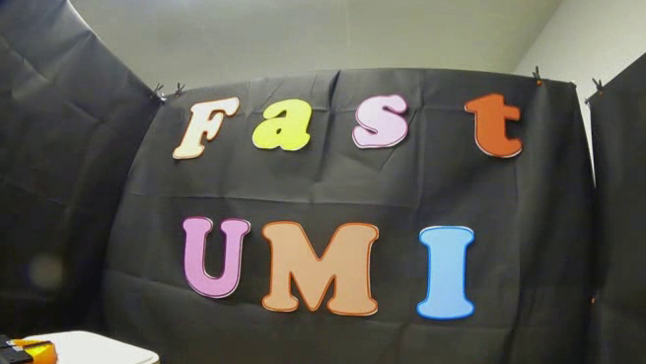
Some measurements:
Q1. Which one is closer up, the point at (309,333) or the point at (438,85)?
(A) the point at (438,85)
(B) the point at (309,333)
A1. (B)

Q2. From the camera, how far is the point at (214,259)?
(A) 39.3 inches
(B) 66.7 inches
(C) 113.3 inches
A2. (A)

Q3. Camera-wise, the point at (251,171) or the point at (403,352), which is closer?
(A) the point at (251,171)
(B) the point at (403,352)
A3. (B)

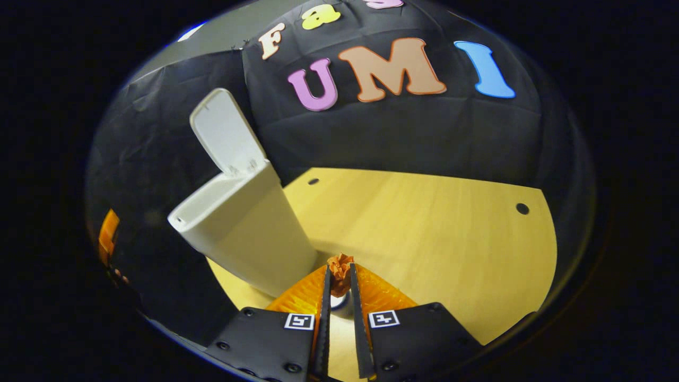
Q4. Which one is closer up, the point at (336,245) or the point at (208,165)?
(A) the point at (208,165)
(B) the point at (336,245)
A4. (B)

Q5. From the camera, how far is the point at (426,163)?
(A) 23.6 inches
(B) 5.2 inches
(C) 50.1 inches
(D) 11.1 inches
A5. (A)

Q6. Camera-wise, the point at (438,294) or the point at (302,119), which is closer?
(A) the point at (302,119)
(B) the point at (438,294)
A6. (B)

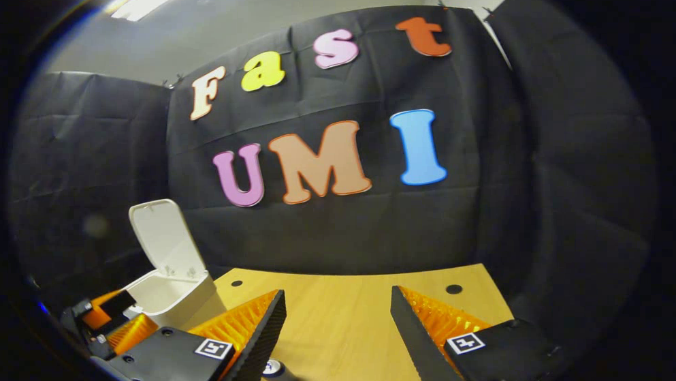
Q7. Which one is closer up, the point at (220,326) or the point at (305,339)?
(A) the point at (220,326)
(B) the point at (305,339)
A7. (A)

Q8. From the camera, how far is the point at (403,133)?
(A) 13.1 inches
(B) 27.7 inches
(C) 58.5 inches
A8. (B)

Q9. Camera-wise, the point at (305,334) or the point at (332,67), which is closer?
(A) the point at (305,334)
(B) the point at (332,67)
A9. (A)

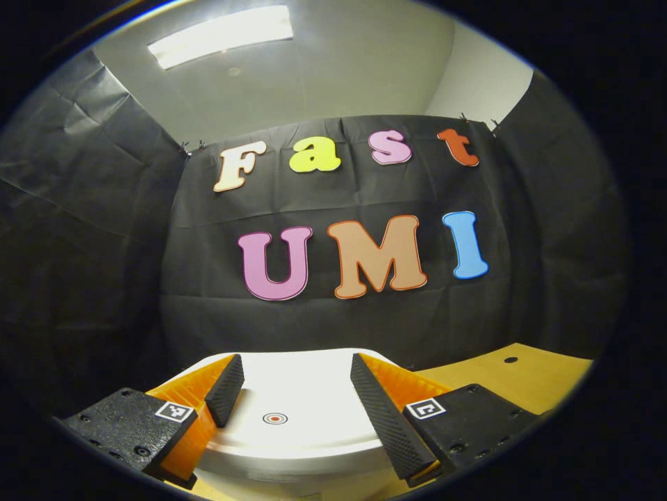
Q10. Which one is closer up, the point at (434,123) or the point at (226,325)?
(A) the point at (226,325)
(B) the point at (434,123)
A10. (A)

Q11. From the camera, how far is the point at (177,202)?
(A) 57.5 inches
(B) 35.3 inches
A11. (B)

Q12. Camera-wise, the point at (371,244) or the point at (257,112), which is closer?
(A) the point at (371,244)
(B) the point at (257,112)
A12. (A)

